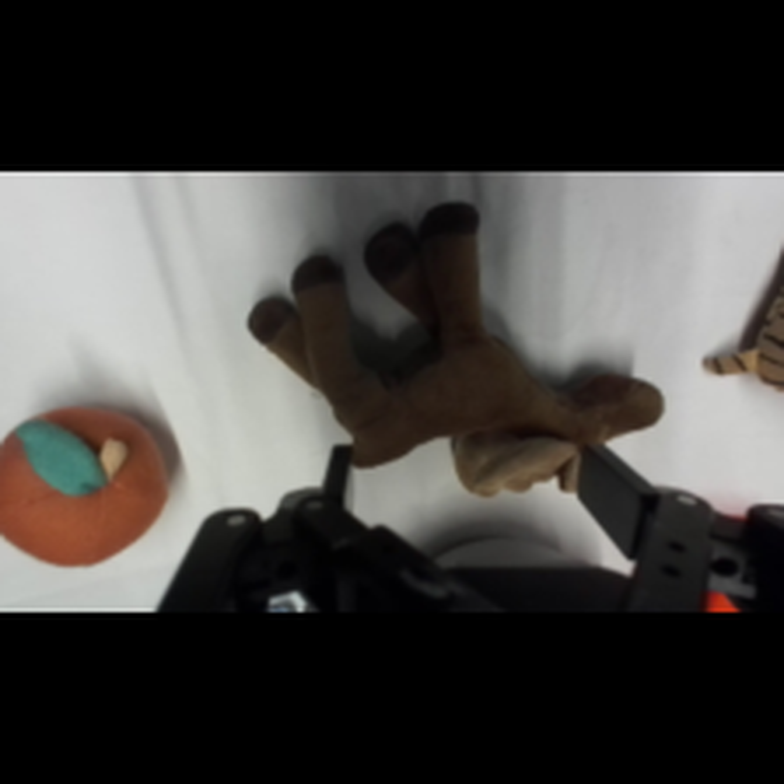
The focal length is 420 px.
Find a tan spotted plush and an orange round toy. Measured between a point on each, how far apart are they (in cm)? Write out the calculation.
Tan spotted plush: pixel (757, 341), depth ≈ 26.1 cm
Orange round toy: pixel (78, 488), depth ≈ 22.6 cm
Offset in the image plane ≈ 40.2 cm
Depth offset = 26.1 - 22.6 = 3.5 cm
Total distance = sqrt(offset in the image plane^2 + depth offset^2) = sqrt(40.2^2 + 3.5^2) = 40.4 cm
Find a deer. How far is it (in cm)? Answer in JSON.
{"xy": [456, 376], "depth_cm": 22.2}
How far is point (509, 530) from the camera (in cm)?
32.3
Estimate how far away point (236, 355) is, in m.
0.270
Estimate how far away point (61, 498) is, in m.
0.226
